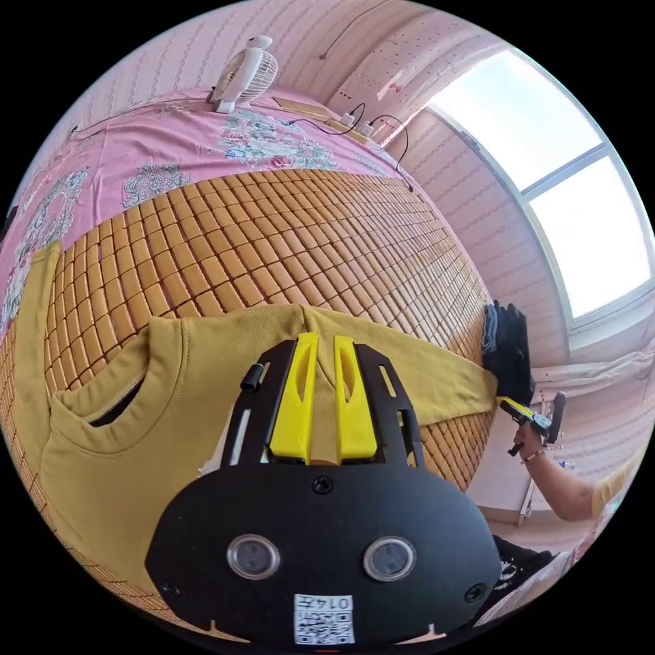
Question: Range to the spot at [274, 362]? (Unit: cm)
Answer: 9.5

Question: Which sits closer to the camera, the spot at [168, 349] or the spot at [277, 190], in this frame?
Answer: spot at [168, 349]

Question: Estimate the depth separation of the spot at [239, 353] relative to the spot at [259, 423]. (Unit: cm)
Answer: 10.6

Question: Depth reading at the spot at [366, 286]? (Unit: cm)
Answer: 29.0

Question: Taking 60 cm as the threshold, is the spot at [461, 195] beyond it from the camera?
Answer: Yes

Question: How long would a straight line from the spot at [274, 362] to the spot at [461, 195] be? (Unit: cm)
Answer: 139.8

